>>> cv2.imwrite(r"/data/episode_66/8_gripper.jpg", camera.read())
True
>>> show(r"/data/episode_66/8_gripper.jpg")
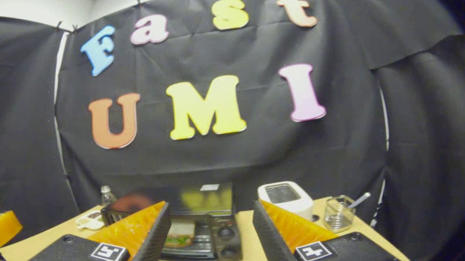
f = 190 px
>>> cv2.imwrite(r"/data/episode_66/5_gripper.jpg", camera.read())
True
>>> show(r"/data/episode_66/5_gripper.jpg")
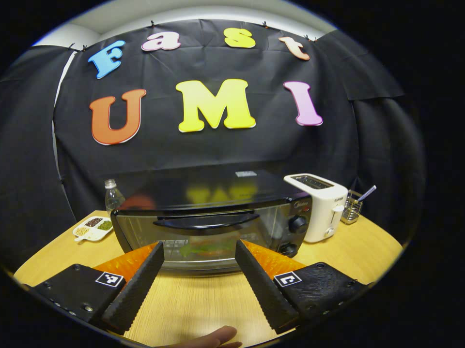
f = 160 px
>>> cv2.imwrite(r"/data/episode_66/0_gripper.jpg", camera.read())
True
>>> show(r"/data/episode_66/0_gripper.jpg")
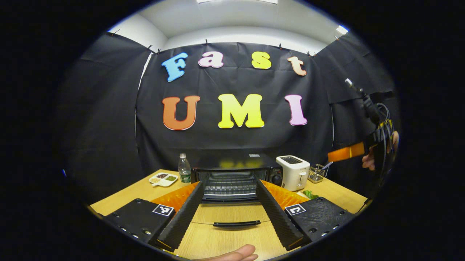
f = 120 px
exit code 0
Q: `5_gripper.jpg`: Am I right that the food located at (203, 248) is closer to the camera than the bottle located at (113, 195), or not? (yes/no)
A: yes
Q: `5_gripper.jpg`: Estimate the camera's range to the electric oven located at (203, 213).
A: 19.4 cm
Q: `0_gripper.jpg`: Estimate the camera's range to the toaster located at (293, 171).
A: 40.5 cm
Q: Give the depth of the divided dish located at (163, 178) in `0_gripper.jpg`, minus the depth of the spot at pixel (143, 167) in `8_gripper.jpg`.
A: -27.0 cm
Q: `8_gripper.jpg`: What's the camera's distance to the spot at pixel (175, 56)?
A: 86.0 cm
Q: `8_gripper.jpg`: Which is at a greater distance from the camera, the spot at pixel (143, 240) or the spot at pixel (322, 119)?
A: the spot at pixel (322, 119)
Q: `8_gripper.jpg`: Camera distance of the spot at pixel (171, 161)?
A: 82.1 cm
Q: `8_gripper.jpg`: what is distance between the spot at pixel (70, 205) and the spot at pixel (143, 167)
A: 54.8 cm
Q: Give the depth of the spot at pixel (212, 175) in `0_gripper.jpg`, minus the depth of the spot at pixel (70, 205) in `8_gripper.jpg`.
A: -9.5 cm
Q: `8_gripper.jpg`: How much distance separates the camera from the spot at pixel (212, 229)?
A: 35.4 cm
